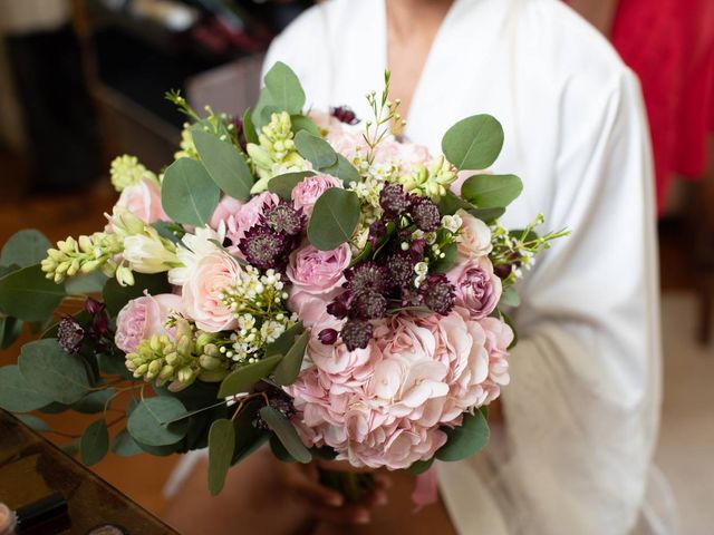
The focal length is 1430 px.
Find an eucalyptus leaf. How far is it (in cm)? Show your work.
Position in the image: (220, 454)
Edges: (214, 495), (224, 419)
Span in the image = sqrt((224 - 214)**2 + (495 - 419)**2) = 77 px
Physical span ~ 5.2 cm
Depth = focal length * physical span / span in the image = 1430 * 5.2 / 77 = 96.6 cm
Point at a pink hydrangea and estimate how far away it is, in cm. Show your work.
Position in the image: (398, 386)
Edges: (296, 424), (503, 348)
Span in the image = sqrt((503 - 296)**2 + (424 - 348)**2) = 221 px
Physical span ~ 15.4 cm
Depth = focal length * physical span / span in the image = 1430 * 15.4 / 221 = 99.6 cm
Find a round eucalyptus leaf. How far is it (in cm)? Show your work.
Position in the image: (54, 371)
Edges: (22, 348), (85, 394)
Span in the image = sqrt((85 - 22)**2 + (394 - 348)**2) = 78 px
Physical span ~ 5.5 cm
Depth = focal length * physical span / span in the image = 1430 * 5.5 / 78 = 100.8 cm
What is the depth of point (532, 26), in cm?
130.4
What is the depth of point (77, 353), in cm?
103.4
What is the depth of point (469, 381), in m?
1.001
